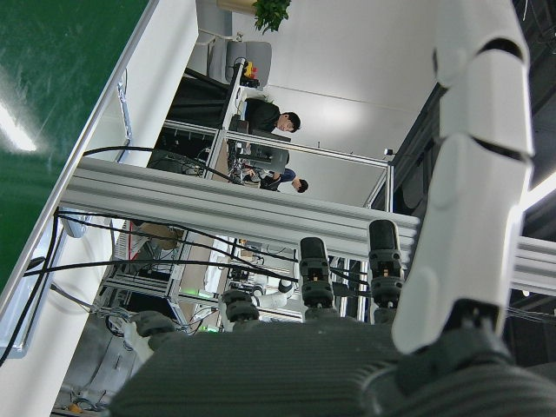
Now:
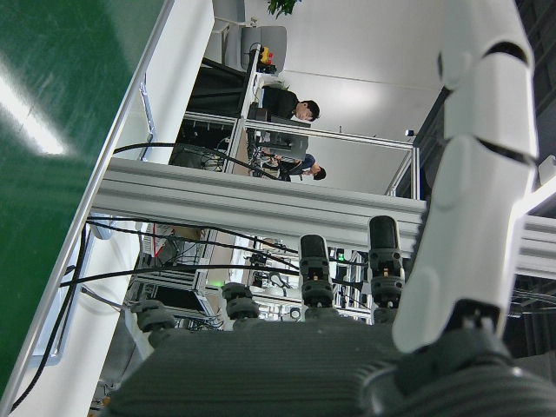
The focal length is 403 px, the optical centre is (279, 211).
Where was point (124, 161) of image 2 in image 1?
[100, 161]
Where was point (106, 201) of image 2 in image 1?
[80, 197]
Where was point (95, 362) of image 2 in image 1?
[60, 361]
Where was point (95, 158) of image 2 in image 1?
[67, 154]
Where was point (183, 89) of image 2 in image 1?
[164, 97]
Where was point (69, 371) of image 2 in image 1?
[33, 368]
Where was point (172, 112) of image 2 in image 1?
[151, 119]
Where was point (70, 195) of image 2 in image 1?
[42, 185]
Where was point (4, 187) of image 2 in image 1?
out of view
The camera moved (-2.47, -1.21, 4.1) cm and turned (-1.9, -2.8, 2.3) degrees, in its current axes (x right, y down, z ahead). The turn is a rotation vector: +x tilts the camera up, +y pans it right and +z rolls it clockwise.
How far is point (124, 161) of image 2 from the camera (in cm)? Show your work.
Match in image 1: (100, 161)
Lens distortion: small
Corrected for the turn = (100, 161) rotated by (1.9, 2.8, -2.3) degrees = (120, 155)
Disparity in y = 155 - 161 = -6 px, too small to triangulate
Estimated depth ≈ 45.3 cm
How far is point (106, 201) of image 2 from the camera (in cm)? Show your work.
Match in image 1: (80, 197)
Lens distortion: small
Corrected for the turn = (80, 197) rotated by (1.9, 2.8, -2.3) degrees = (103, 192)
Disparity in y = 192 - 201 = -9 px, too small to triangulate
Estimated depth ≈ 43.8 cm
